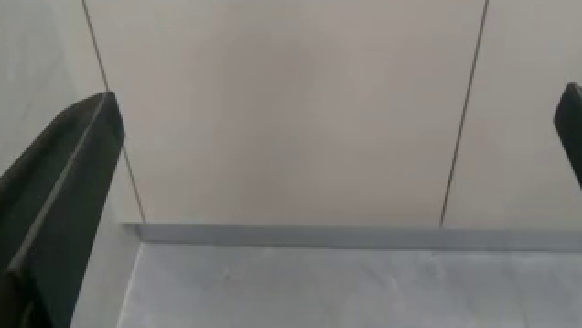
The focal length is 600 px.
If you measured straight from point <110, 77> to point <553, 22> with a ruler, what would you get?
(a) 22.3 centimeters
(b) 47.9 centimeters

b

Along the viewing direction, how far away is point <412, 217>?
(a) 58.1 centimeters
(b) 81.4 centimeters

b

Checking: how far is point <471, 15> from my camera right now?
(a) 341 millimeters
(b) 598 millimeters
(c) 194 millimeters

b

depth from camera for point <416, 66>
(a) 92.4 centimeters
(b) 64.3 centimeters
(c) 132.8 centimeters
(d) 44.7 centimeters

b

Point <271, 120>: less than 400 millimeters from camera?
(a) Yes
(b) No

b

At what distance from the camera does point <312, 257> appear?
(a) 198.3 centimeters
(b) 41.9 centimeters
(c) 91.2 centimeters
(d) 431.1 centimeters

c

